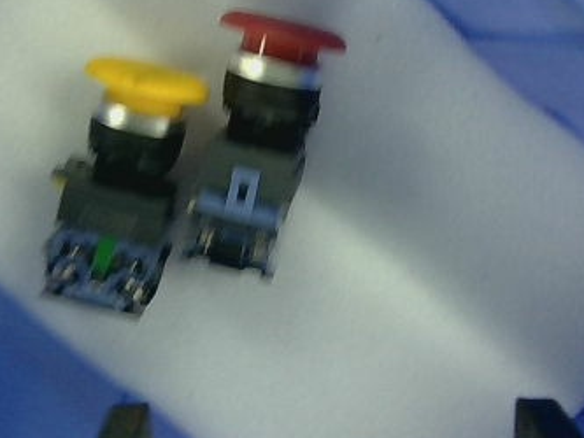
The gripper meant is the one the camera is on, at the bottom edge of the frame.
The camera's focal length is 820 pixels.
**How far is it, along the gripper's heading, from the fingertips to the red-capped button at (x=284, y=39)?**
8.9 centimetres.

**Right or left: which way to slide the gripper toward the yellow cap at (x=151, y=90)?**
Should be left.

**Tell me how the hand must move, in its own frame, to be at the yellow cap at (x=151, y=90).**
It's 4.6 centimetres to the left, 6.4 centimetres up and 8.4 centimetres forward in the gripper's frame.

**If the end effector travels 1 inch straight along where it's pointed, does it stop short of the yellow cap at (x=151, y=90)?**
yep

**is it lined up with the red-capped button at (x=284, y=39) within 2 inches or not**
nope

